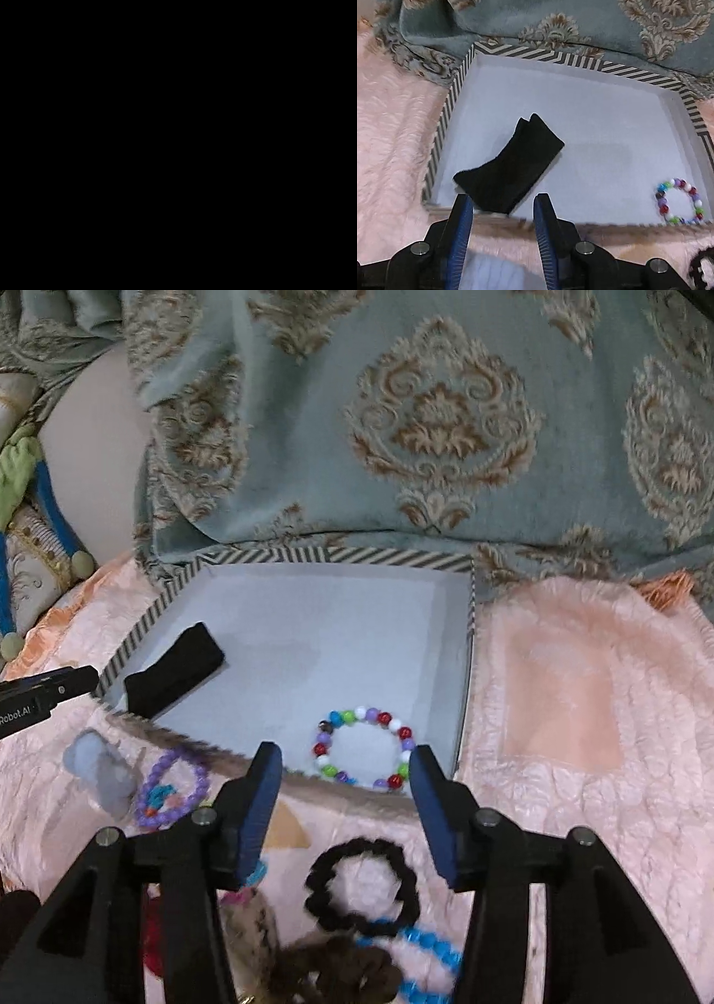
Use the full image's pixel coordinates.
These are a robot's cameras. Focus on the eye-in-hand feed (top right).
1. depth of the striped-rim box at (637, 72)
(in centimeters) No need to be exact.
Roughly 34 cm.
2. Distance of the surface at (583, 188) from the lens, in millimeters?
Roughly 246 mm.
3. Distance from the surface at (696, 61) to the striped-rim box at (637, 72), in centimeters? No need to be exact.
Roughly 16 cm.
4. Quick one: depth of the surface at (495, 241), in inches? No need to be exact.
Roughly 8 in.
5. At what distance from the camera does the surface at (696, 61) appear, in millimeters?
Roughly 369 mm.
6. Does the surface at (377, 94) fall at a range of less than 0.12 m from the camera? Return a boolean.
False
